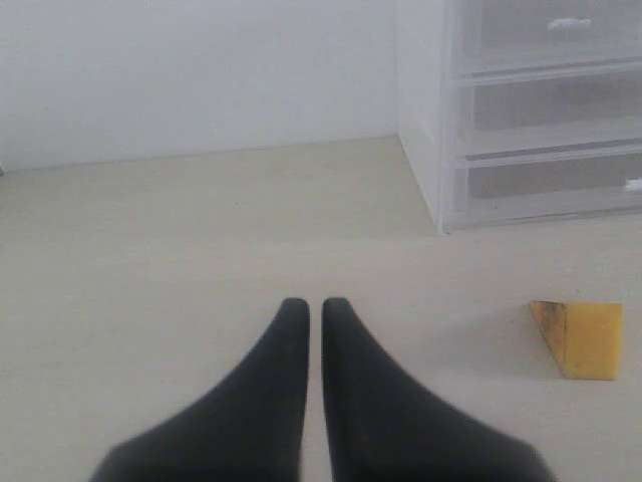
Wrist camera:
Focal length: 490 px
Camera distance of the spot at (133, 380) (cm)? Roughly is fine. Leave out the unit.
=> 36
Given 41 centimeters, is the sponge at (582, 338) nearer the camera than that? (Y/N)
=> Y
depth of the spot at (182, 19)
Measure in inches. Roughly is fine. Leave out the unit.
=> 24
